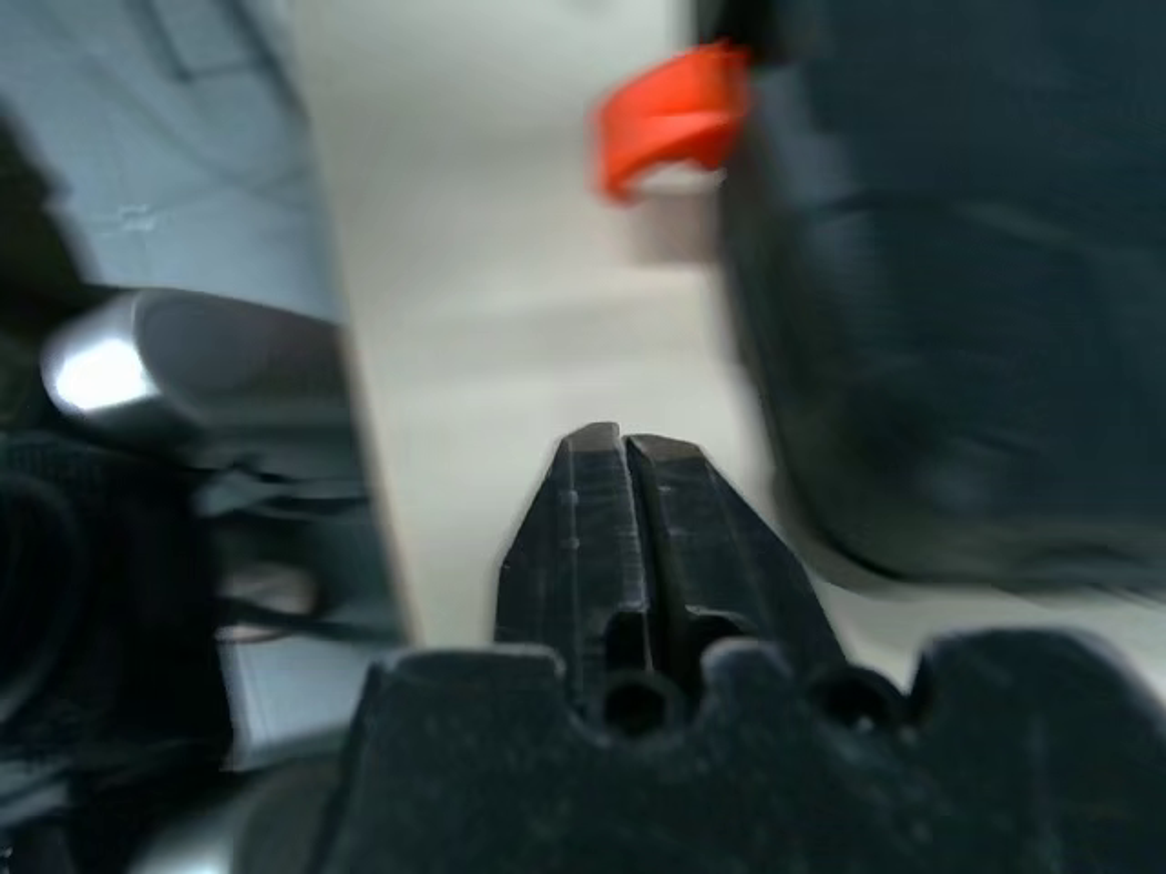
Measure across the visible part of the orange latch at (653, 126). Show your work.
Physical span ≈ 3.9 cm
Edge pixels: (599, 147), (745, 93)
Span in pixels = √((745 − 599)² + (147 − 93)²) = 156 px
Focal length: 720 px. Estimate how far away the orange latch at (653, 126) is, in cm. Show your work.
Depth = focal length × physical span / span in pixels = 720 × 3.9 / 156 = 18.0 cm
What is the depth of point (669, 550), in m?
0.07
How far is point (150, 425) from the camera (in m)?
0.35
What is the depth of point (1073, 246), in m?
0.15
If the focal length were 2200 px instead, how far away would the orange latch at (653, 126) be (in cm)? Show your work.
Depth = focal length × physical span / span in pixels = 2200 × 3.9 / 156 = 55.0 cm
